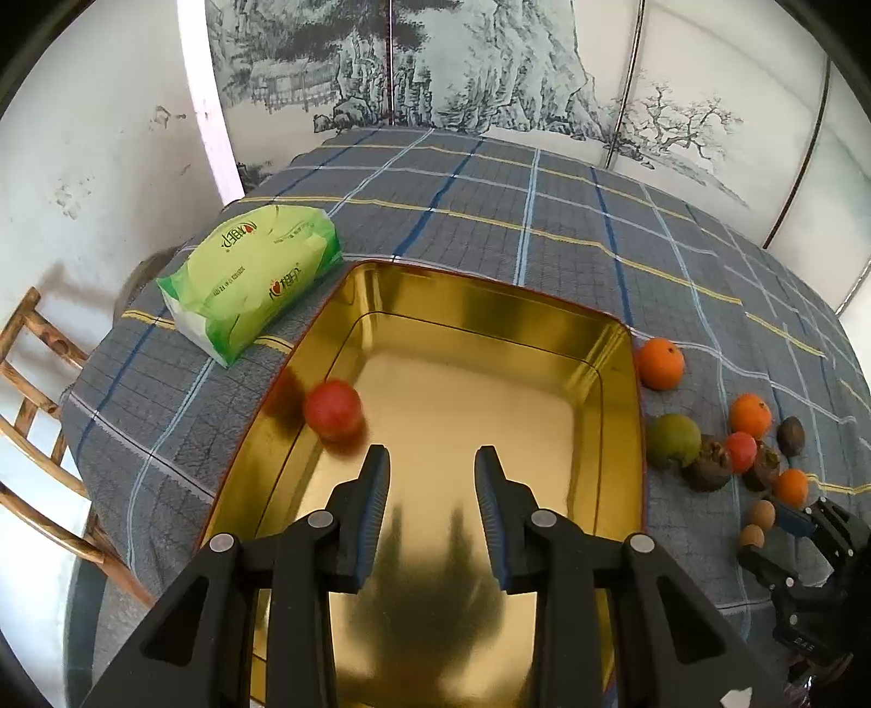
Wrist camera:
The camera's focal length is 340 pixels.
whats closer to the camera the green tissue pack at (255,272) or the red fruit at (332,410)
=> The red fruit
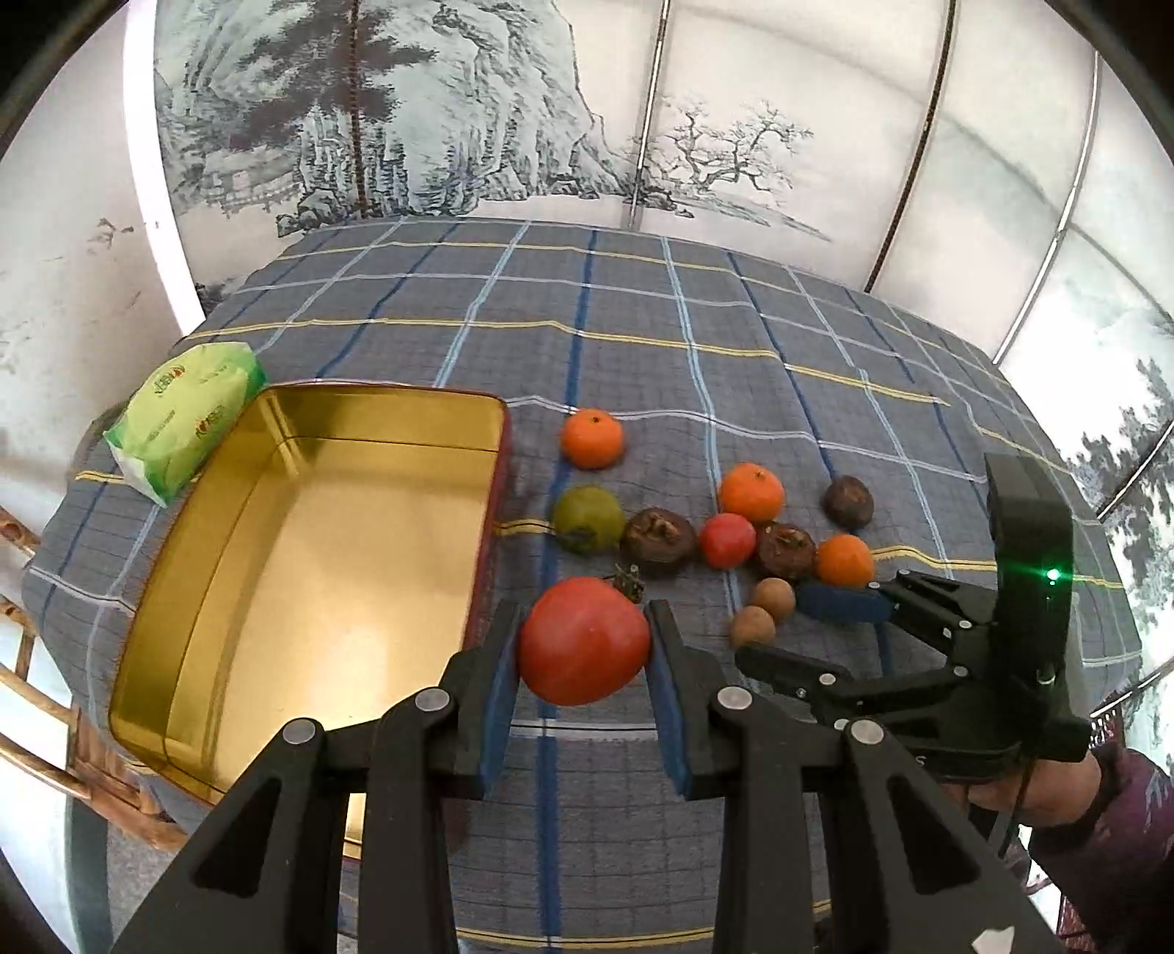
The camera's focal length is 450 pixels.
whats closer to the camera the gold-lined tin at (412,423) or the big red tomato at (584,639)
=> The big red tomato
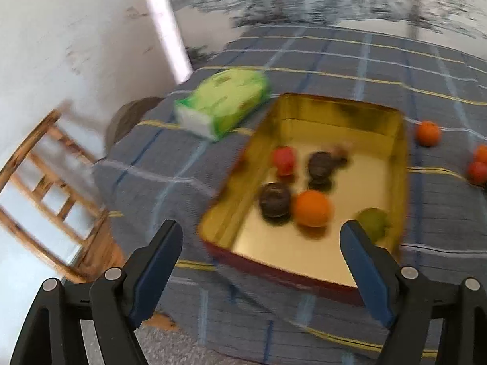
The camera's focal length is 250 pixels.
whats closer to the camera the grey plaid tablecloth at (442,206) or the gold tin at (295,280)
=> The gold tin
